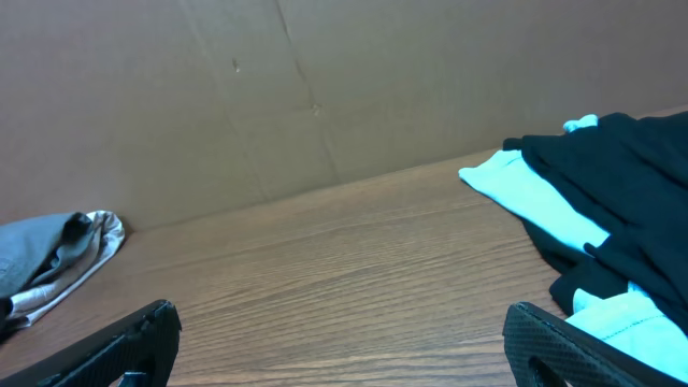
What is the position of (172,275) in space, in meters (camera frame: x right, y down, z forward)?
(-0.257, 0.128, 0.531)

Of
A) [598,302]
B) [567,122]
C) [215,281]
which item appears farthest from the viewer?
[567,122]

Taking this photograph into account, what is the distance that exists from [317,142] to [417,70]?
0.21 meters

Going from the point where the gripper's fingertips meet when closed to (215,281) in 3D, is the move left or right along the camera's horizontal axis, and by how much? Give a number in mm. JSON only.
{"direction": "left", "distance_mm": 173}

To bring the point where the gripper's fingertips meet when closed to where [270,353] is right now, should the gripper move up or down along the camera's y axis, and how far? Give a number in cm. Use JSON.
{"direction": "down", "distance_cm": 12.2}

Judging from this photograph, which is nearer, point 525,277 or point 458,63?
point 525,277

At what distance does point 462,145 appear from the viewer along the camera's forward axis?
24.31 inches

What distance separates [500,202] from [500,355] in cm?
22.2

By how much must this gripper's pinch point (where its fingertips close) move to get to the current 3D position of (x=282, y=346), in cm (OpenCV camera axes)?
(-5.7, 11.7, 24.7)

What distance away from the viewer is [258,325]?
380 millimetres

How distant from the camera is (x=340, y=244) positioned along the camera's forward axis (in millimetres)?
475

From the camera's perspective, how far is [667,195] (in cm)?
34.1

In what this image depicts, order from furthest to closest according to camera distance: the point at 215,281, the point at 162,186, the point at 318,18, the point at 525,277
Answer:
1. the point at 162,186
2. the point at 318,18
3. the point at 215,281
4. the point at 525,277

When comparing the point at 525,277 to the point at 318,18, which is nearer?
the point at 525,277

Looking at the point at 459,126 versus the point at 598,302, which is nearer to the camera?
the point at 598,302

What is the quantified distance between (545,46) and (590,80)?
97mm

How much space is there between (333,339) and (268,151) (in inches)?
15.67

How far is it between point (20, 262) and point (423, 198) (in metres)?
0.61

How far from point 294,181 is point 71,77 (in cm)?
42.0

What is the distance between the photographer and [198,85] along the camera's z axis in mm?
592

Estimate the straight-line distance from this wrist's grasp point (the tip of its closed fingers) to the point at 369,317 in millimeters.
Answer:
265

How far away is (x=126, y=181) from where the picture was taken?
0.68 m

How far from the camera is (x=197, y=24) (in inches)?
21.61

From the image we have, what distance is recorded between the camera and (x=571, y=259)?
1.009ft

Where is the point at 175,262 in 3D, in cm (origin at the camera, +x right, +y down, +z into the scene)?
(-26.9, 11.6, 56.7)

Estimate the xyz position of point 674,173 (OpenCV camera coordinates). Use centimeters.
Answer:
(35.4, -2.0, 36.7)

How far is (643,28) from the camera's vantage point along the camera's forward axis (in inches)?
20.53
